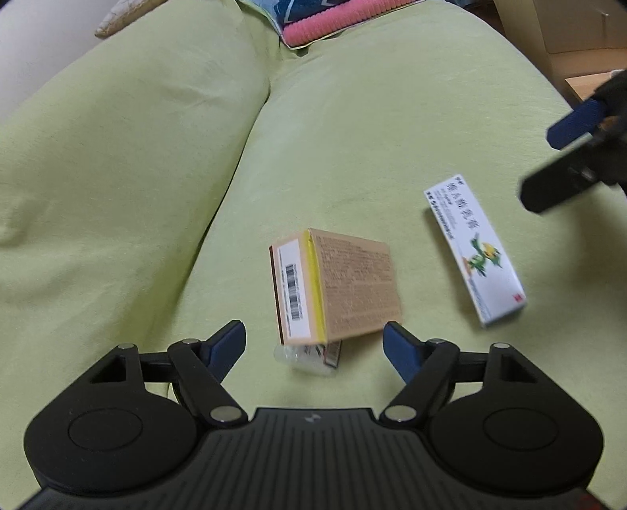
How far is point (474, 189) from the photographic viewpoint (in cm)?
24.9

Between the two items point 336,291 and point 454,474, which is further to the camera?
point 336,291

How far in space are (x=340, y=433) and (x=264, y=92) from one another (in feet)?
2.743

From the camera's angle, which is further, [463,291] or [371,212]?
[371,212]

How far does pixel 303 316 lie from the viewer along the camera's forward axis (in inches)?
7.23

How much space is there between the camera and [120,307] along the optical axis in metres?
0.365

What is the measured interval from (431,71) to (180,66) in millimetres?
495

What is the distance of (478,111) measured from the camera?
291 millimetres

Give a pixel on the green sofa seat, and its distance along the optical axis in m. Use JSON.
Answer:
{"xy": [353, 137], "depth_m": 0.397}

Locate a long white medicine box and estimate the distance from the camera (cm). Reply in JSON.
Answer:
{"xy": [474, 252], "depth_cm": 19.6}

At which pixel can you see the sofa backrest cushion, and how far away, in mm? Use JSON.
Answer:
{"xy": [127, 156], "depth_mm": 404}

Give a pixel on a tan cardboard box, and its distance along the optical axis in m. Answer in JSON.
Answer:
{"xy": [341, 284], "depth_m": 0.199}

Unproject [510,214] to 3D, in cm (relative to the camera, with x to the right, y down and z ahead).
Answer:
(17.0, -3.6, 21.8)

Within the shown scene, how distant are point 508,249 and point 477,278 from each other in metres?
0.050

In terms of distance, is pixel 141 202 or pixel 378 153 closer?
pixel 378 153

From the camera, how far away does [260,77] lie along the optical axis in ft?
2.386

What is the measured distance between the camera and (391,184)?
0.313 m

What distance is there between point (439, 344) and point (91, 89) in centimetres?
59.2

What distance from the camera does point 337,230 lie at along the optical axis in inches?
12.92

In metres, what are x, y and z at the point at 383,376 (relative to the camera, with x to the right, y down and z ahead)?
(0.056, 0.097, 0.223)

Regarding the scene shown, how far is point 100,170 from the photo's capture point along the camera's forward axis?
36.6cm
